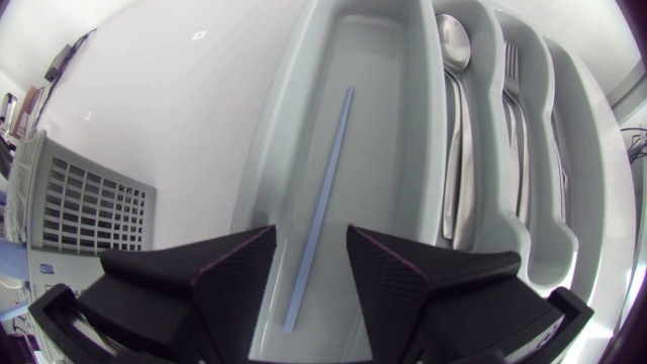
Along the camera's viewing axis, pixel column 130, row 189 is 0.134 m out.
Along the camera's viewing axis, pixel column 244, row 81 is 0.187 m out.
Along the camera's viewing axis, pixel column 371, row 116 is 0.159 m out.
